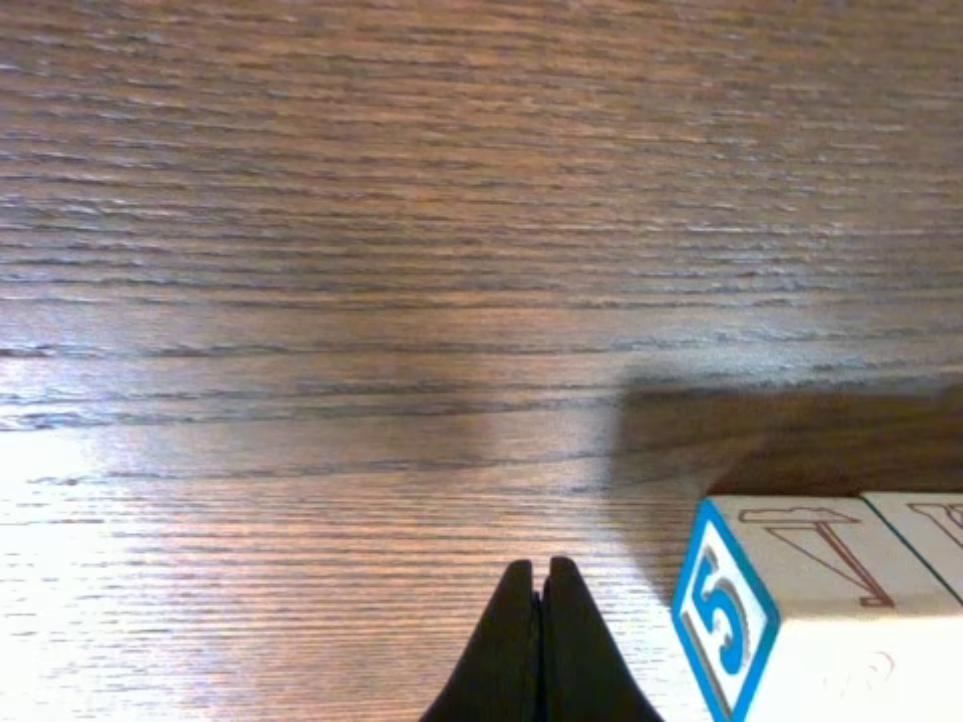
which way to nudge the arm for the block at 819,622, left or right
Right
